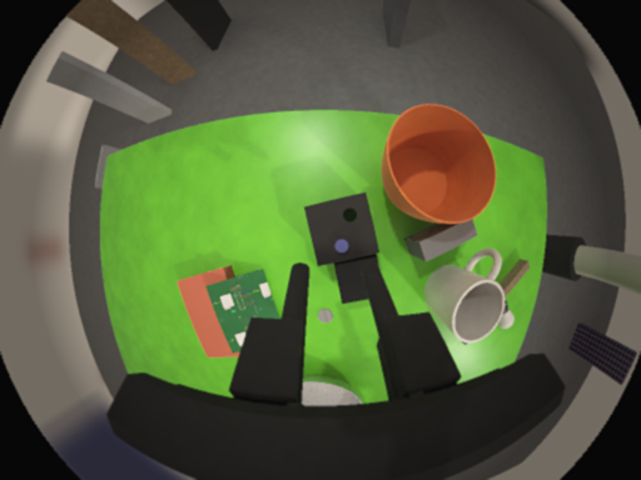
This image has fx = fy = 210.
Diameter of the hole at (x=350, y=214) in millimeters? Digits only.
14
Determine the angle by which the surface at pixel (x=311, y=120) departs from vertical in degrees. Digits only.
90
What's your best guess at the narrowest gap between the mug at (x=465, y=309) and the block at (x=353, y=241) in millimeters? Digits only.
88
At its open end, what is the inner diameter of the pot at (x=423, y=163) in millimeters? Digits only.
110
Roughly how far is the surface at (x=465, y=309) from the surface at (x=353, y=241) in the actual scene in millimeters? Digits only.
186
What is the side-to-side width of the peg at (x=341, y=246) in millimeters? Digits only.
13
